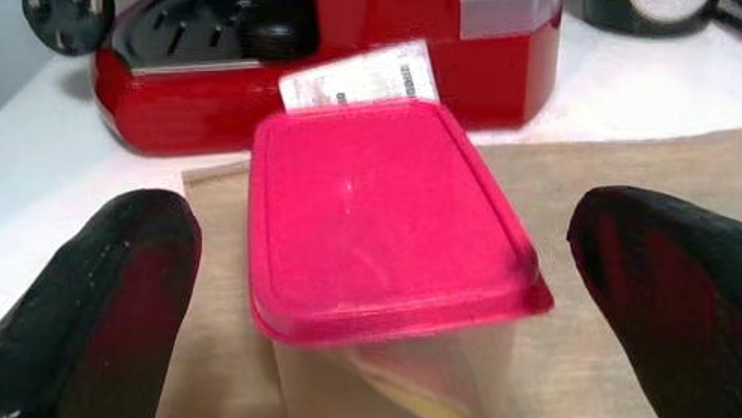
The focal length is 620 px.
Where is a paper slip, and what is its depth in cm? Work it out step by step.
Position in the image: (362, 76)
Endpoints: (279, 82), (431, 71)
Apparent size = √((431 - 279)² + (82 - 71)²) = 152 px
Physical size ≈ 7.2 cm
Distance = focal length × physical size / apparent size = 620 × 7.2 / 152 = 29.4 cm
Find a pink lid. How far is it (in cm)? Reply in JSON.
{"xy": [383, 251], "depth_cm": 13.7}
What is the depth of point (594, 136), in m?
0.306
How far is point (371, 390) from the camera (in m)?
0.142
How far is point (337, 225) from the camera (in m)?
0.146
